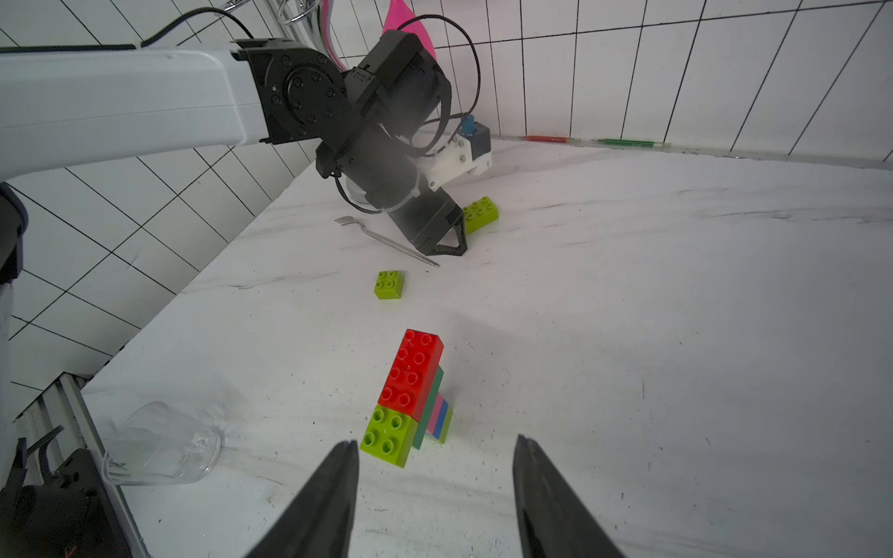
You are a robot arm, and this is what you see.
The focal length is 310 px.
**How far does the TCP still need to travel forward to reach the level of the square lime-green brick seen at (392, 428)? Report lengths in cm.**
Roughly 9.5 cm ahead of the tips.

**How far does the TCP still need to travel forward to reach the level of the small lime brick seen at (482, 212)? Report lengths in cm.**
Roughly 37.4 cm ahead of the tips.

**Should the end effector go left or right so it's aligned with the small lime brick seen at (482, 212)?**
For the small lime brick seen at (482, 212), it's right.

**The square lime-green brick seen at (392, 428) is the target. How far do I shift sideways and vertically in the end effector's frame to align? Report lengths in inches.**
In the tool frame, pointing the fingers straight at the square lime-green brick seen at (392, 428) calls for a shift of 1.3 in left and 4.1 in down.

